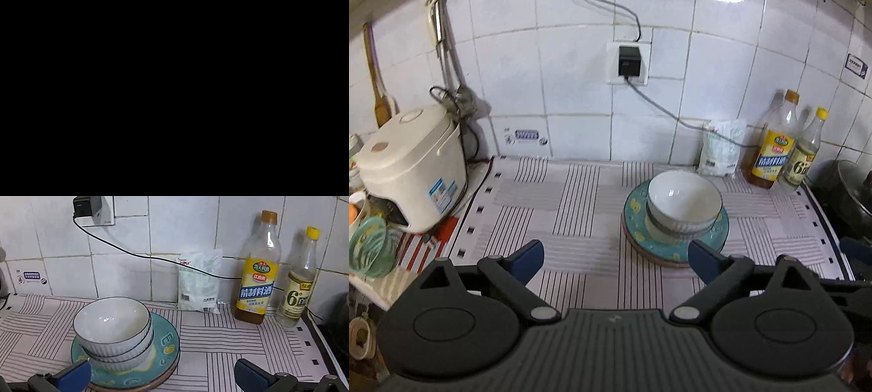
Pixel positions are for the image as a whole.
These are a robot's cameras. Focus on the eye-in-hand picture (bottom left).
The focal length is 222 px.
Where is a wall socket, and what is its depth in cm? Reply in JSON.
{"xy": [106, 214], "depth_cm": 45.7}
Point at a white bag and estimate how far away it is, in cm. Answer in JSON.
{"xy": [199, 280], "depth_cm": 49.4}
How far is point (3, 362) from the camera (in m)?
0.396
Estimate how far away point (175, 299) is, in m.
0.585
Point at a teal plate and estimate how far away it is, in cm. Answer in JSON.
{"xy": [165, 343], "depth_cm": 41.5}
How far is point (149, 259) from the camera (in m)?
0.526
